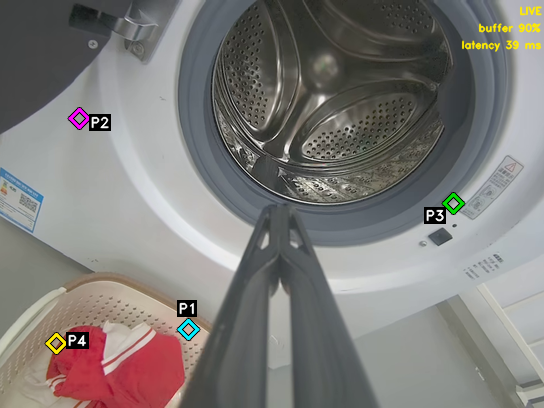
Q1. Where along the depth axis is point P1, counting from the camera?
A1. Around 45.3 cm

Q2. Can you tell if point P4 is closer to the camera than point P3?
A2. No

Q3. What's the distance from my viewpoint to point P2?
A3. Around 32.2 cm

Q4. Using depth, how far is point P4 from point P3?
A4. Around 58.6 cm

